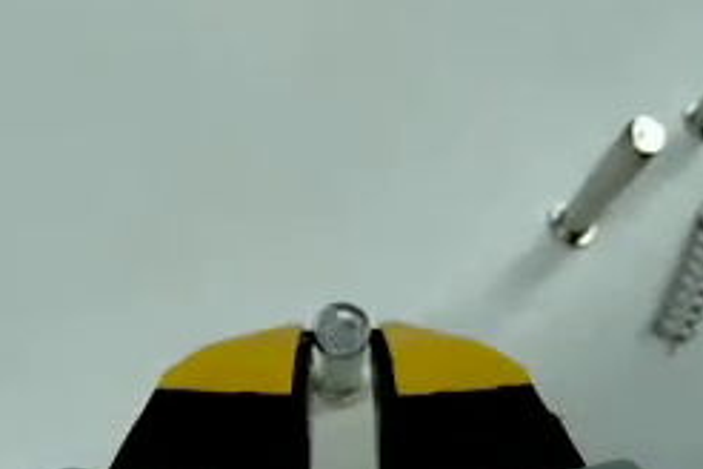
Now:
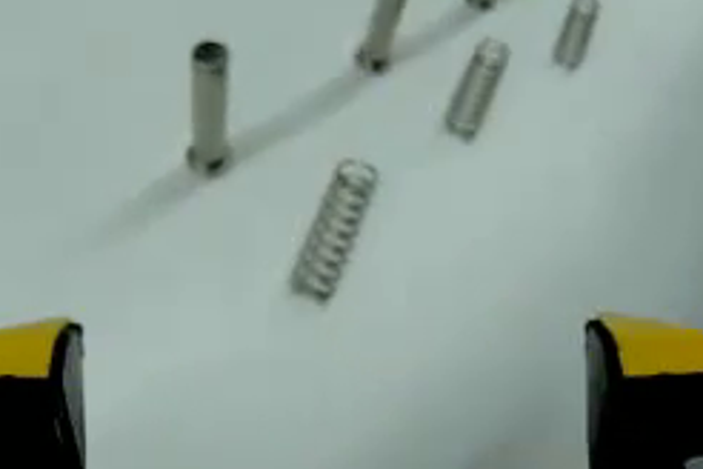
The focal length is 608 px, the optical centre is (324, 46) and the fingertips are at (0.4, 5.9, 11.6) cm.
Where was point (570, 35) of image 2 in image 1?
out of view
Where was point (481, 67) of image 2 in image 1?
out of view
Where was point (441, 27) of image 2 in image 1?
[654, 167]
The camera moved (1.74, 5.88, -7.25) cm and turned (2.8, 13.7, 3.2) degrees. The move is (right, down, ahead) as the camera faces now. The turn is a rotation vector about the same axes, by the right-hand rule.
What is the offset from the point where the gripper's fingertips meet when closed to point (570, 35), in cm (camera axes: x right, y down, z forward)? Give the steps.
In image 1: out of view, so can't triangulate
Depth ~ 29.3 cm
Right of the camera ~ 12.5 cm
Down from the camera ~ -0.5 cm
Offset = (right, down, depth) - fingertips = (12.5, -0.5, 29.3) - (0.4, 5.9, 11.6) = (12.1, -6.4, 17.7) cm
Is that point where the fingertips would close? no
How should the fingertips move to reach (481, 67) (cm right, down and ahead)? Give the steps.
In image 1: out of view, so can't triangulate
Depth ~ 26.3 cm
Right of the camera ~ 7.0 cm
Down from the camera ~ 0.9 cm
Offset = (right, down, depth) - fingertips = (7.0, 0.9, 26.3) - (0.4, 5.9, 11.6) = (6.6, -5.0, 14.7) cm
Is that point where the fingertips would close? no
